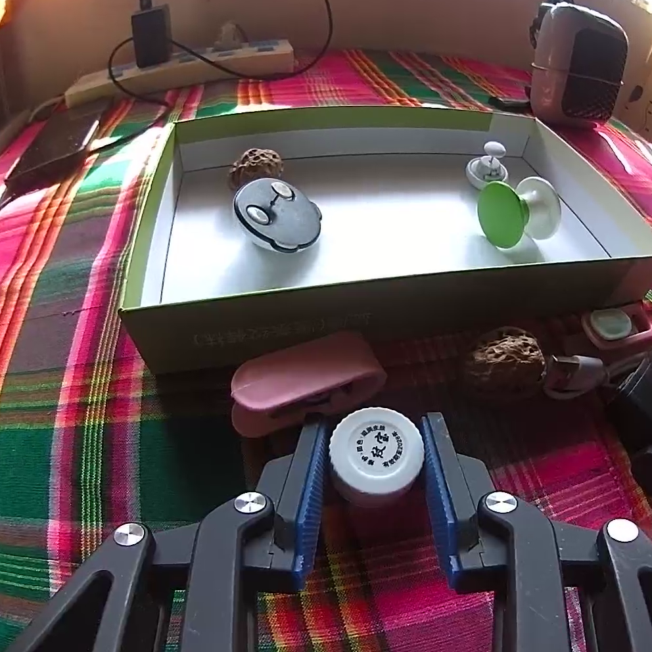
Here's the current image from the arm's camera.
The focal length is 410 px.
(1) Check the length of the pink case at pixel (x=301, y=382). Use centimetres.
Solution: 5 cm.
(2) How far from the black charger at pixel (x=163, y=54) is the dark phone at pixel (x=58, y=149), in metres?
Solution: 0.19 m.
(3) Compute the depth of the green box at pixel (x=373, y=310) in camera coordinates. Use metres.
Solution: 0.13 m.
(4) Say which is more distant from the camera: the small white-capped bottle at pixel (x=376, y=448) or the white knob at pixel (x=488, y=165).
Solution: The white knob.
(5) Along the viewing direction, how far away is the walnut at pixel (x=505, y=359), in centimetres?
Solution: 12 cm.
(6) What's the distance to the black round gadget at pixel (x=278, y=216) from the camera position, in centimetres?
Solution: 17 cm.
